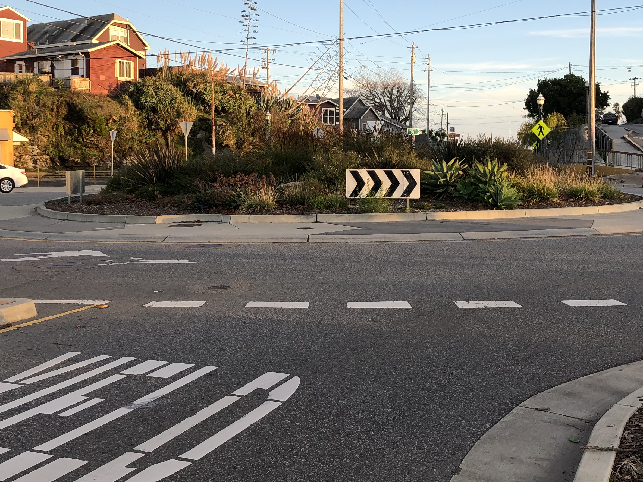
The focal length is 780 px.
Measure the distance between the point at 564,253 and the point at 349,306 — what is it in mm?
5629

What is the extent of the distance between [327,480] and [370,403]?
51.8 inches

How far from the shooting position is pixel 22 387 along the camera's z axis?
19.1 feet

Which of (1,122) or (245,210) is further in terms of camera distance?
(1,122)

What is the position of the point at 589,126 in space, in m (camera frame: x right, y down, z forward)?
(11.16, -4.77, 32.70)

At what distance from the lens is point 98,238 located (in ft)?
51.3

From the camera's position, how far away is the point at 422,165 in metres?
20.7

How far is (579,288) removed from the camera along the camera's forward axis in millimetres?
10016

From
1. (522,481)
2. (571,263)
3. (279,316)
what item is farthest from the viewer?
(571,263)

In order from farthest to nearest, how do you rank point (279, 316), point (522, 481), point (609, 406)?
1. point (279, 316)
2. point (609, 406)
3. point (522, 481)

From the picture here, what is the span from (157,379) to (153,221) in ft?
39.1

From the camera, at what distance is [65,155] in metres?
54.6

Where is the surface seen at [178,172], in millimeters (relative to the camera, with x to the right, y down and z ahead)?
(-3923, -1870, 21212)

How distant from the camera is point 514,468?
4536 mm

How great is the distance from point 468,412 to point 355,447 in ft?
3.40

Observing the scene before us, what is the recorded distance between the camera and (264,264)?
12029 millimetres

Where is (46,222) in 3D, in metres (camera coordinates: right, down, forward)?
(-6.60, -0.45, 18.53)

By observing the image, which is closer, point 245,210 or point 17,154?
point 245,210

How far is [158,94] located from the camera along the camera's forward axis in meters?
56.6

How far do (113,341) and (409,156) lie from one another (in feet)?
47.7

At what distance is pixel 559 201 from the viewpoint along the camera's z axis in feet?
66.5

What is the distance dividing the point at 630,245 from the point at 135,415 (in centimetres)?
1114

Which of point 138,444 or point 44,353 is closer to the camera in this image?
point 138,444
